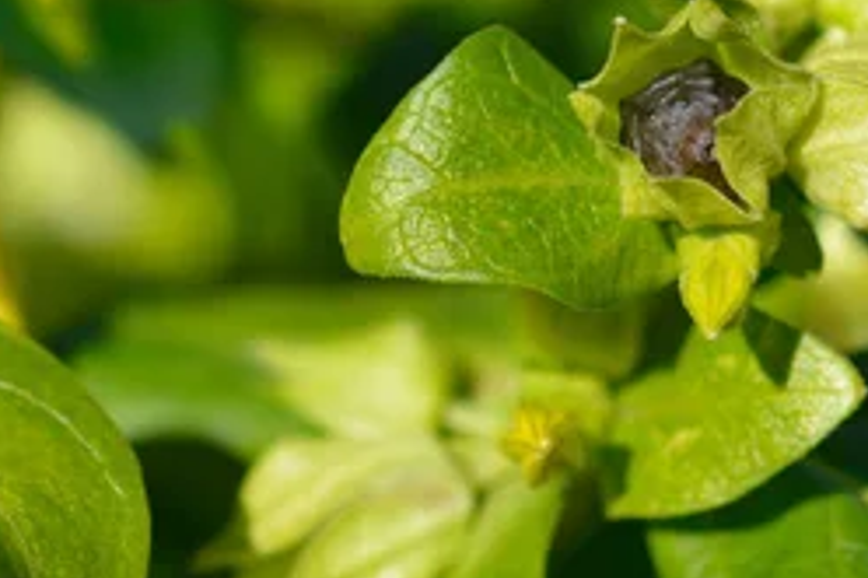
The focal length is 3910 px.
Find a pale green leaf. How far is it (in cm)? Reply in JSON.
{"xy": [498, 187], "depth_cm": 21.4}
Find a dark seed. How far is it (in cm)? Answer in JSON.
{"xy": [684, 124], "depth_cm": 21.6}
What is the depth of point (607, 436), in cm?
23.1
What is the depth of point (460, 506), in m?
0.233
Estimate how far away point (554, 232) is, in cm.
21.5
